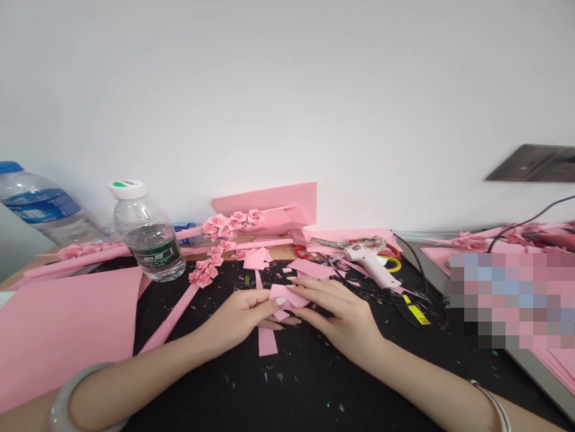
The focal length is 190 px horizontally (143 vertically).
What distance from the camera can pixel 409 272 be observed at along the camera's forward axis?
15.83 inches

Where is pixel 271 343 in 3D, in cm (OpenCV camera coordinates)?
(-2.2, 22.2, 24.7)

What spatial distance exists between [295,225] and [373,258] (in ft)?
0.544

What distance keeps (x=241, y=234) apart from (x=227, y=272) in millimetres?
128

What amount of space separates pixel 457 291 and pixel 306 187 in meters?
0.371

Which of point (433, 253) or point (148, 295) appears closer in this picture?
point (148, 295)

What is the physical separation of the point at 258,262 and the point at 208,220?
0.142 meters

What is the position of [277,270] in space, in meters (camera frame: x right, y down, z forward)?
(-0.021, 0.137, 0.359)

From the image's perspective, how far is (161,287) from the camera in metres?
0.294

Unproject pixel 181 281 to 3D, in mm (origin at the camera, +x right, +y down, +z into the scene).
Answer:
(-185, 152, 311)

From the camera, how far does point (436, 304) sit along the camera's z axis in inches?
12.98

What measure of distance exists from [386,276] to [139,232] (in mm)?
405

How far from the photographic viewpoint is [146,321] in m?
0.245

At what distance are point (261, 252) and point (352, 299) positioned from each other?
199mm

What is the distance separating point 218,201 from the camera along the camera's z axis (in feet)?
1.153

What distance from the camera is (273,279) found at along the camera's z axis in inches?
13.31

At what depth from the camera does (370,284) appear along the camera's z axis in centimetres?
36.5

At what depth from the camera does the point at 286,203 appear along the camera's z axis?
39.2 cm

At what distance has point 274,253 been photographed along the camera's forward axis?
401 millimetres
